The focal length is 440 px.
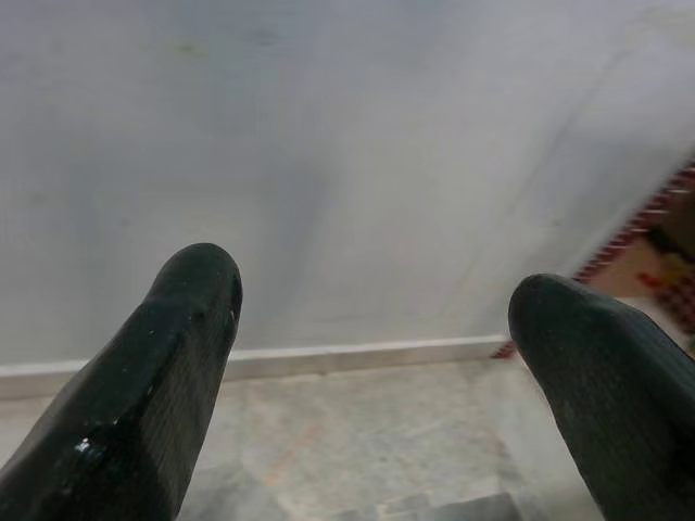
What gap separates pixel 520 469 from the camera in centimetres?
95.6

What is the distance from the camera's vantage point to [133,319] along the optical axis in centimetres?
7.0

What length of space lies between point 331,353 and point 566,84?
2.071 feet

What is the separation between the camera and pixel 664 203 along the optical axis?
2.731 ft

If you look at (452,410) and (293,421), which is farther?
(452,410)

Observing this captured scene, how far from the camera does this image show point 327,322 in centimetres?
85.0

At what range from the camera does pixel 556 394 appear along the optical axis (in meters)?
0.085

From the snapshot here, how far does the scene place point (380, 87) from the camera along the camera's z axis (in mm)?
518

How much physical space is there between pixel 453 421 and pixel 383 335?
25.7 centimetres

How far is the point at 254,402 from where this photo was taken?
0.872m

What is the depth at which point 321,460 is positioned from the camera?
84.1 cm

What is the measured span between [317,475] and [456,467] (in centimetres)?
29.6

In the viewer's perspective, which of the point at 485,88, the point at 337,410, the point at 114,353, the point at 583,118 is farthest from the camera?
the point at 337,410

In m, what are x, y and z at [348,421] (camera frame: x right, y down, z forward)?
(-0.001, 0.328, 0.904)

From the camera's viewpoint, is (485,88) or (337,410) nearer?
(485,88)

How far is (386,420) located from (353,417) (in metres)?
0.073

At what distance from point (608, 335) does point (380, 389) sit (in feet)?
3.099

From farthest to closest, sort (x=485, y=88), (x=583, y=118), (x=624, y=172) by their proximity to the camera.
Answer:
(x=624, y=172) → (x=583, y=118) → (x=485, y=88)

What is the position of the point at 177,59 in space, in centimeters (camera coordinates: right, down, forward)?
(-16.8, -19.9, 43.4)

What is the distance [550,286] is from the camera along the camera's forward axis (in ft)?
0.302

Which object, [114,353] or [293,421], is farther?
[293,421]

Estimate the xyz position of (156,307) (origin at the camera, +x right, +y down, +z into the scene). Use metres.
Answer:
(-0.031, 0.008, 0.072)

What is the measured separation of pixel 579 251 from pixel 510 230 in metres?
0.215
